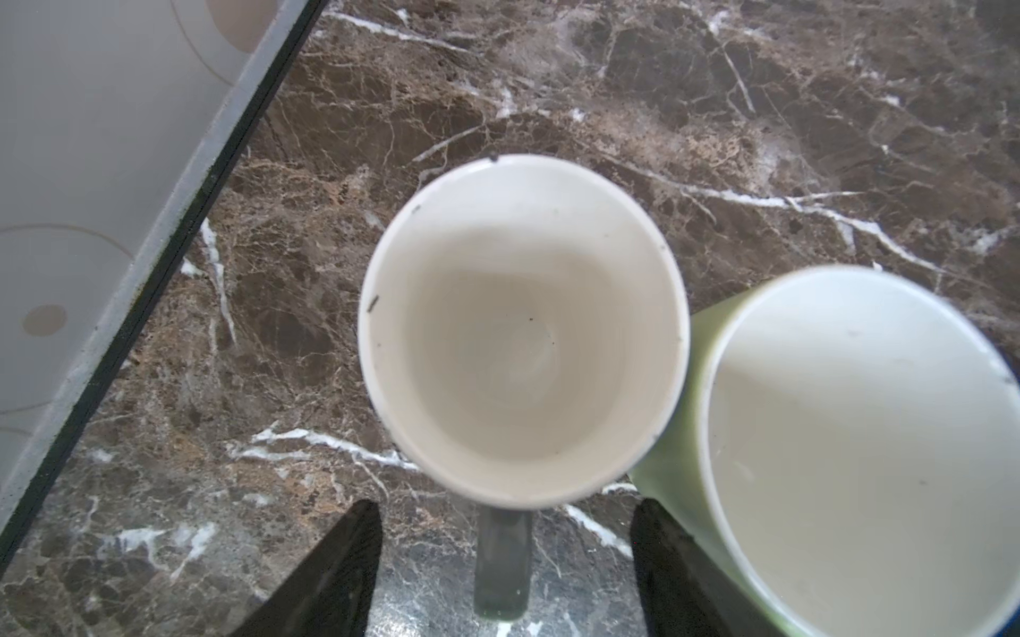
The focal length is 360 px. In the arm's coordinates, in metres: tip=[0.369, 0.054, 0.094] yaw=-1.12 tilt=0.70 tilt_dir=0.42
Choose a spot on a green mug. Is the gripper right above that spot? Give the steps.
Green mug: pixel (830, 463)
Going straight down, the gripper lands at: (502, 525)
Error right in the picture ≈ 0.107 m
Error up in the picture ≈ 0.010 m
Picture right, in the arm's axes = (cos(yaw), sin(yaw)) = (cos(-1.12), sin(-1.12)) = (0.436, -0.900)
Picture up, in the arm's axes = (-sin(yaw), cos(yaw)) = (0.900, 0.436)
Move = error right × picture right + error up × picture up = 0.107 × (0.436, -0.900) + 0.010 × (0.900, 0.436) = (0.056, -0.092) m
New position = tip + move = (0.369, 0.054) + (0.056, -0.092) = (0.425, -0.038) m
Distance to move = √(0.056² + (-0.092)²) = 0.108 m
Lined up (within 0.02 m)? 0.108 ≥ 0.02, so no
